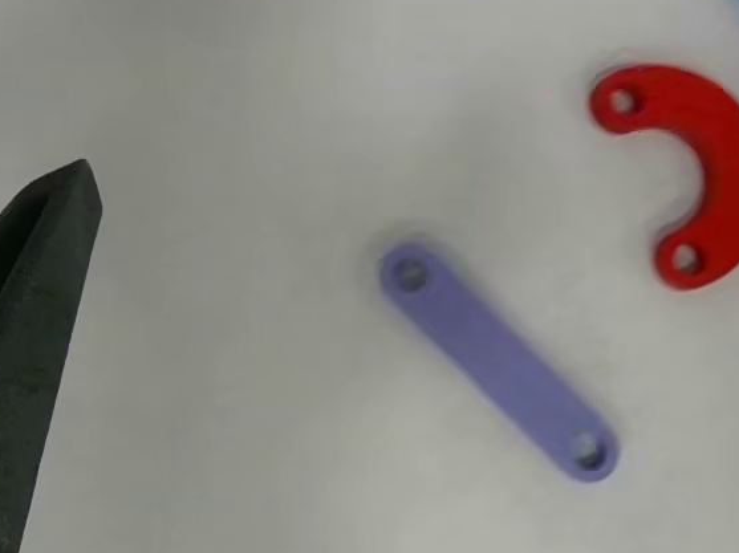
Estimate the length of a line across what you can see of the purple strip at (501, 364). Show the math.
Actual size: about 8.8 cm
Edges: (390, 253), (609, 472)
Apparent size = sqrt((609 - 390)^2 + (472 - 253)^2) = 310 px
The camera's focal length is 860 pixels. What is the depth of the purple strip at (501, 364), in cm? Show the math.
Depth = focal length * actual size / apparent size = 860 * 8.8 / 310 = 24.4 cm
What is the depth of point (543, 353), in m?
0.25
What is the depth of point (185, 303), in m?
0.25
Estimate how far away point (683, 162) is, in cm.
26.5
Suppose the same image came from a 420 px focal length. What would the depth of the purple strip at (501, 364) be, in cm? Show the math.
Depth = focal length * actual size / apparent size = 420 * 8.8 / 310 = 11.9 cm
